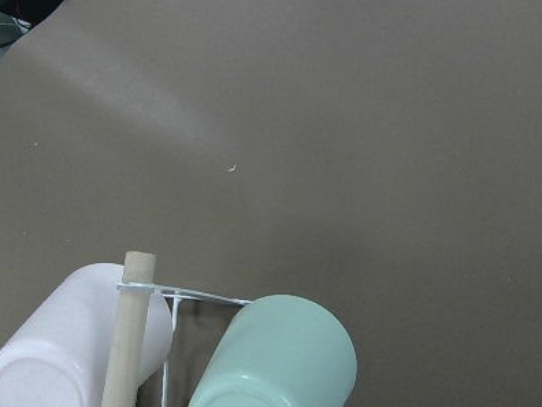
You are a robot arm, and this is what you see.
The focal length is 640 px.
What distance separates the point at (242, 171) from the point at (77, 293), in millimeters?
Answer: 173 millimeters
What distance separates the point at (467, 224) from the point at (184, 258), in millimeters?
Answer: 205 millimeters
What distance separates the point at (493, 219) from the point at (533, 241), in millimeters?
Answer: 29 millimeters
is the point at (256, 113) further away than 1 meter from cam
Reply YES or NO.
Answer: NO
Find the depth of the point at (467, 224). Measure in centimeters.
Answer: 43.2 centimeters
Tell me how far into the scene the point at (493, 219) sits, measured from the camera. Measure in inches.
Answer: 16.9 inches
